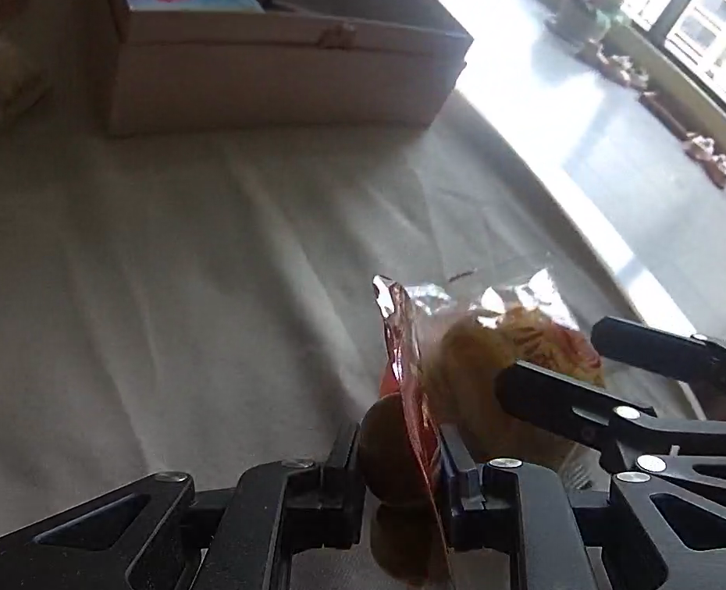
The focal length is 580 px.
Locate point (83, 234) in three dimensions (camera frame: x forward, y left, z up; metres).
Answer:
(0.203, 0.107, 0.023)

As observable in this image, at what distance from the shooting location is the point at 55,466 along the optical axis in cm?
14.9

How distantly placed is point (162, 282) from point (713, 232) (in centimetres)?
198.2

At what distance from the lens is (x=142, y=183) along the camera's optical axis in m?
0.228

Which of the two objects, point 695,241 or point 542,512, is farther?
point 695,241

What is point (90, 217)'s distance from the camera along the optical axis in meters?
0.209

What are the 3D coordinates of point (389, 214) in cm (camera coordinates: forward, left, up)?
(27.3, -1.2, 3.8)

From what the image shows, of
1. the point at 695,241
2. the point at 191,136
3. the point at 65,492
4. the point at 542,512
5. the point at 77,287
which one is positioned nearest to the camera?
the point at 542,512

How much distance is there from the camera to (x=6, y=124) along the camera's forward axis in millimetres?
219

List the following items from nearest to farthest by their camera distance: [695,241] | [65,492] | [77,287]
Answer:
1. [65,492]
2. [77,287]
3. [695,241]

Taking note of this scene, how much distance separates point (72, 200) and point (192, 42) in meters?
0.080

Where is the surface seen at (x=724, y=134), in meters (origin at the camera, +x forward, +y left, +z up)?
(2.129, -1.586, 0.712)

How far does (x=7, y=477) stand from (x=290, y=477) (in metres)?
0.104

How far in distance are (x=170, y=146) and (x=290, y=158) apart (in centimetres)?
5.8

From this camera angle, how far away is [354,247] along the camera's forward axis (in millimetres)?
252

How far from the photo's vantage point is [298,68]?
0.255m

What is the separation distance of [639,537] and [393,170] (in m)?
0.246

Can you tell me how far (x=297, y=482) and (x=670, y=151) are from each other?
235.4 cm

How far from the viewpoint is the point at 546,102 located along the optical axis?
1.803 m

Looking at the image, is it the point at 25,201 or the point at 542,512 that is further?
the point at 25,201

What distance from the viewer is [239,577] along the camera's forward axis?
6.6cm

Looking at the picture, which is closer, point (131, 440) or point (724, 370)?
point (131, 440)

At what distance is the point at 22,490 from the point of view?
5.53 inches
